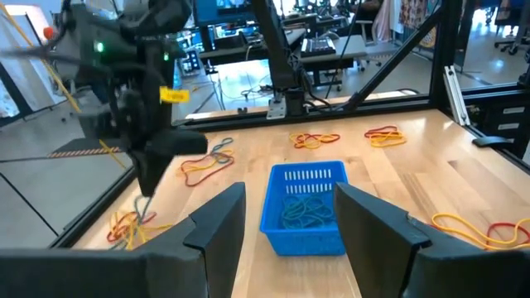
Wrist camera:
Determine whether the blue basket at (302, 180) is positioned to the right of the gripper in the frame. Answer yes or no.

Yes

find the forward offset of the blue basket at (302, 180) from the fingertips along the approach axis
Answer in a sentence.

The gripper's remaining advance to be level with the blue basket at (302, 180) is 0.301 meters.

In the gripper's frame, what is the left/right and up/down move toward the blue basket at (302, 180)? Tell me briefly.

You'd move 0.047 meters to the right and 0.140 meters down.

